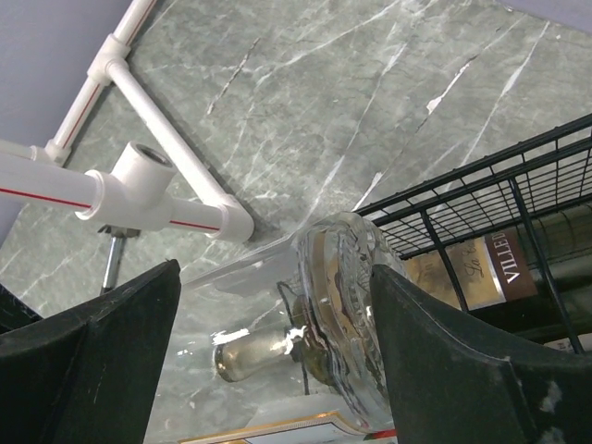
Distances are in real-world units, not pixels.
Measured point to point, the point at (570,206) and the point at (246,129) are 30.4 cm apart.
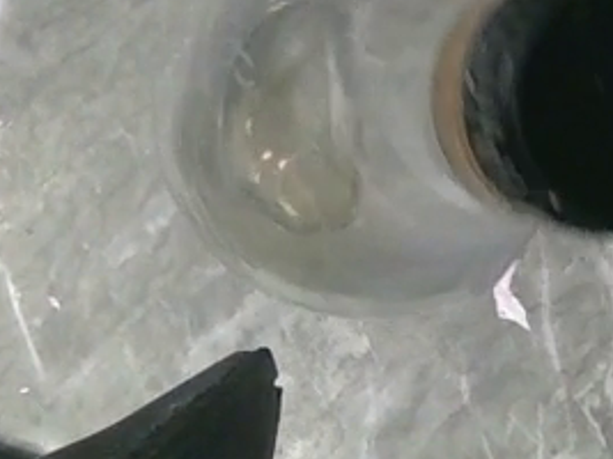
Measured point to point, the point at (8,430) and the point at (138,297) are 5.8 cm apart.
